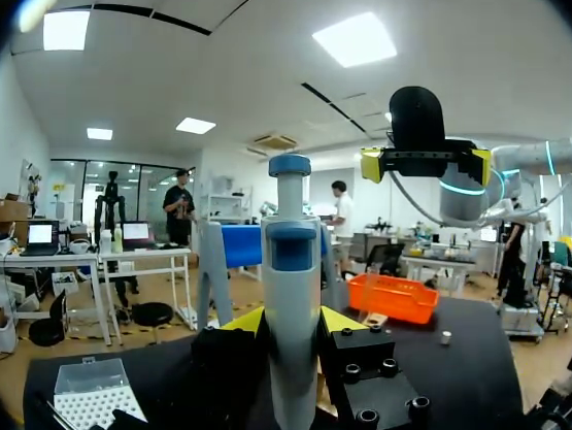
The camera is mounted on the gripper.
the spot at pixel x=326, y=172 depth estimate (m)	6.2
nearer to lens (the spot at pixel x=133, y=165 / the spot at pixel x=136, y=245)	spot at pixel x=136, y=245
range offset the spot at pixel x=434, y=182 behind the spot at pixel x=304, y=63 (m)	2.3
